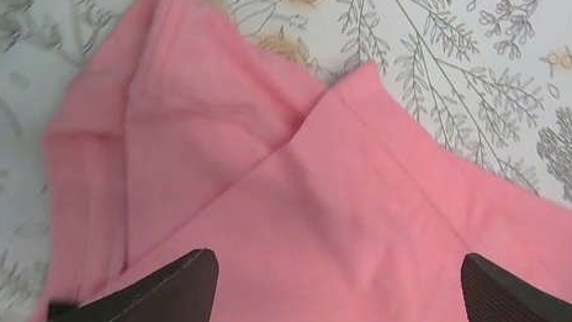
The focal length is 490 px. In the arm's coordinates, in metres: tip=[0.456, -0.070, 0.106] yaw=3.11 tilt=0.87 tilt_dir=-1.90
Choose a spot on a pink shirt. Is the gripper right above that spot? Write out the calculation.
Pink shirt: at (191, 140)
Spot straight below the gripper: (280, 234)
Offset right in the image ≈ -0.039 m
Offset up in the image ≈ 0.042 m
Image right, in the arm's axes = (cos(yaw), sin(yaw)) = (cos(3.11), sin(3.11)) = (-1.000, 0.032)
Image up, in the arm's axes = (-sin(yaw), cos(yaw)) = (-0.032, -1.000)
Move = offset right · image right + offset up · image up = -0.039 · (-1.000, 0.032) + 0.042 · (-0.032, -1.000) = (0.038, -0.043) m
New position = tip + move = (0.456, -0.070) + (0.038, -0.043) = (0.494, -0.113) m
Distance to move = √(0.038² + (-0.043)²) = 0.057 m
Lined up (within 0.02 m)? 0.057 ≥ 0.02, so no
